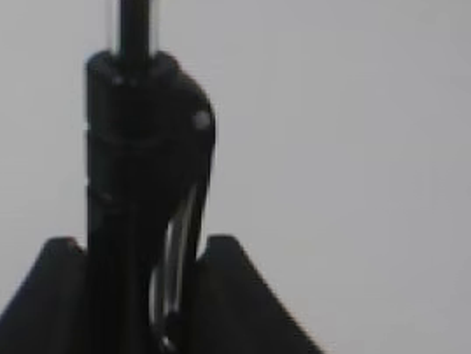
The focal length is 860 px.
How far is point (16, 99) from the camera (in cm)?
51.7
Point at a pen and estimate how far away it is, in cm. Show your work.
Position in the image: (149, 116)
Edges: (88, 249), (196, 249)
Span in the image = 196 - 88 = 108 px
True span ≈ 1.4 cm
Depth = focal length * true span / span in the image = 860 * 1.4 / 108 = 11.1 cm
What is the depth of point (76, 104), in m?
0.516
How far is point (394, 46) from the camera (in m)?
0.618
